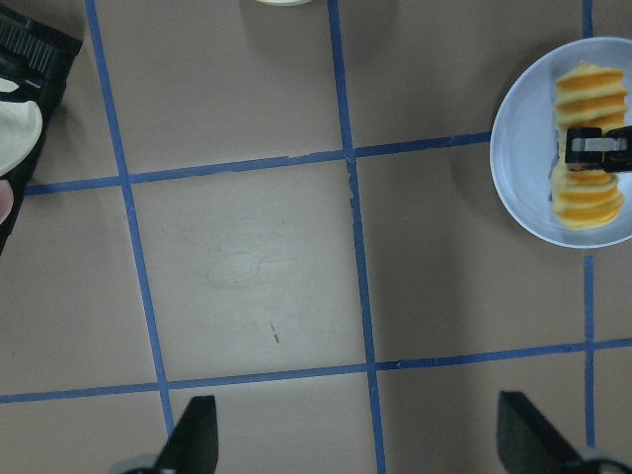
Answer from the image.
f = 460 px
Let me know the depth of the spot at <112, 327>. (Unit: mm) A rough figure will do.
519 mm

What's the straight distance from the spot at <189, 386> over to the spot at <307, 60> in mm? A rough figure will do.
382 mm

What's the distance from my viewpoint to the spot at <462, 342> in mm? A rough figure will do.
509 mm

Give an estimate of the distance between the spot at <454, 393> and the spot at <268, 38>. (Unit: mm) A rough figure will do.
433 mm

Depth to the spot at <454, 393>, please. (Unit: mm) A rough figure will do.
521 mm

The spot at <307, 60> is how far from the camera in mm? A rough figure will do.
458 mm

